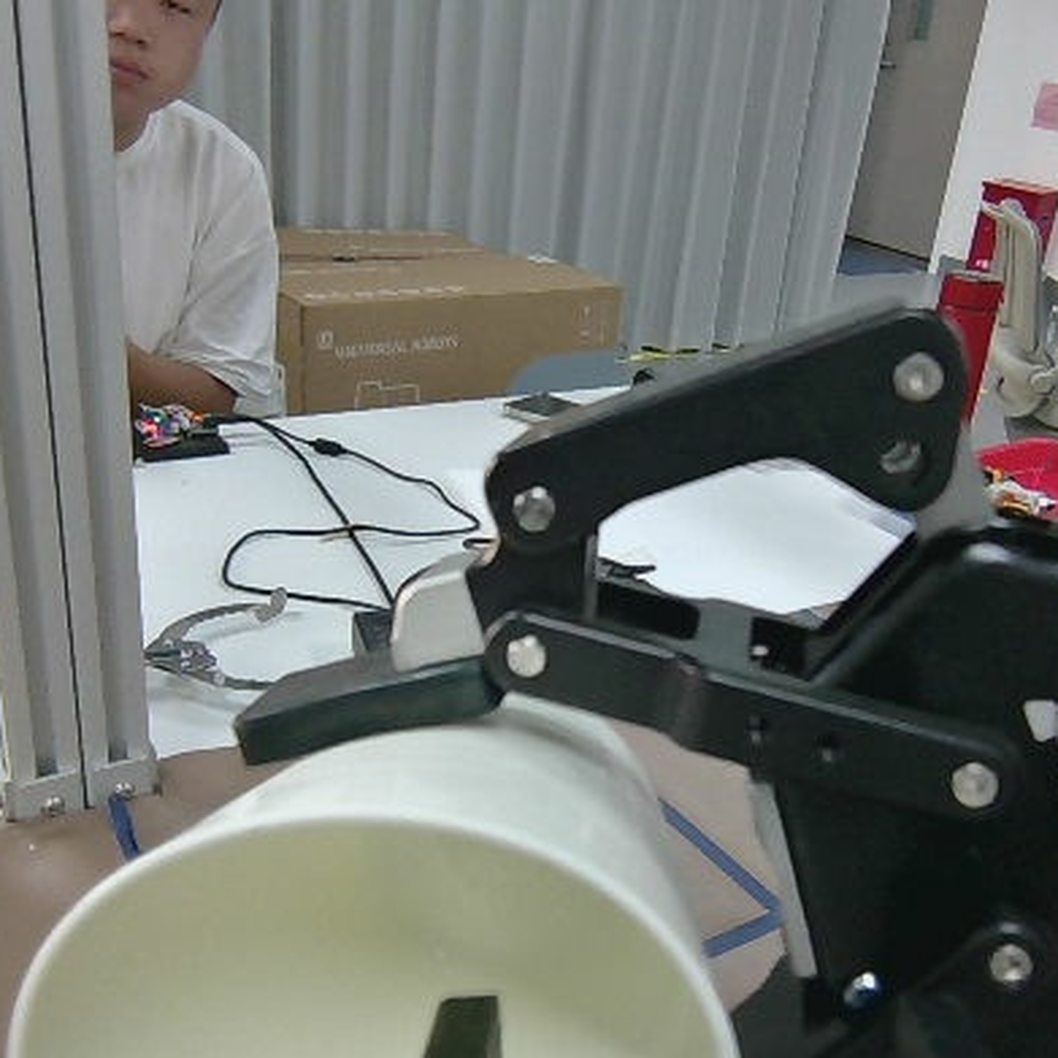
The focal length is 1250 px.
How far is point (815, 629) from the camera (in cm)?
18.6
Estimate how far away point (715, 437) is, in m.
0.176
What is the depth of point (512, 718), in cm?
19.2
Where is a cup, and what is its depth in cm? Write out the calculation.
Pixel: (225, 1010)
Endpoints: (28, 976), (710, 976)
Size in the image = 710 - 28 = 682 px
True size: about 8.1 cm
Distance from the camera = focal length * true size / size in the image = 1250 * 8.1 / 682 = 14.8 cm
